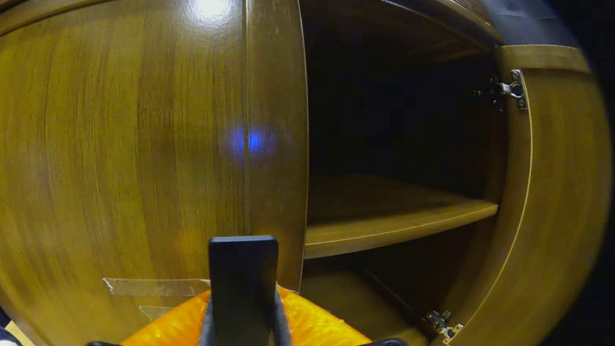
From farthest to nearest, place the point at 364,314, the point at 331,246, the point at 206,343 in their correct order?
the point at 364,314 → the point at 331,246 → the point at 206,343

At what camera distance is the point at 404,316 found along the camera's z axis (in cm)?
35.5

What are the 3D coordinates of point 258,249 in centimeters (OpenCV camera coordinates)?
(-2.0, 3.8, 10.4)

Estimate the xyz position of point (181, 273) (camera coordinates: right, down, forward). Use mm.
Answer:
(-71, 68, 122)

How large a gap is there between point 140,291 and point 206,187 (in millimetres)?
90

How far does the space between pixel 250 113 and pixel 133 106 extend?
0.202 feet

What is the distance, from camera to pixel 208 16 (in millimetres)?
105

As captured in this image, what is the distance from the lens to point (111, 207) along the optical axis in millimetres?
102

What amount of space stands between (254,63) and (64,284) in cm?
20.0

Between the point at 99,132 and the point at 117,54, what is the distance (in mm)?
50

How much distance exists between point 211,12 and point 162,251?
0.157 metres

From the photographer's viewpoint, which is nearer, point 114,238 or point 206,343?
point 206,343

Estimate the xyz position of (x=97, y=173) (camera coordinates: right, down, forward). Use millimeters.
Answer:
(-107, -1, 96)

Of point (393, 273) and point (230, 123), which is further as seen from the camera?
point (393, 273)

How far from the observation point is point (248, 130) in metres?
0.124

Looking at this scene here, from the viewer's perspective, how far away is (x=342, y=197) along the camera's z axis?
10.14 inches

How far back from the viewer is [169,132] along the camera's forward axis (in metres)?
0.109

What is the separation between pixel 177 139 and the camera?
0.366 ft

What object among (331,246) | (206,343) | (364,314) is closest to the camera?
(206,343)

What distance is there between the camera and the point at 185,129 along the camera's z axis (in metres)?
0.113

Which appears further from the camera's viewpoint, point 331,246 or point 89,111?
point 331,246

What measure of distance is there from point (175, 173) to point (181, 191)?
0.011m

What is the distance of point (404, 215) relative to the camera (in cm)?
19.8
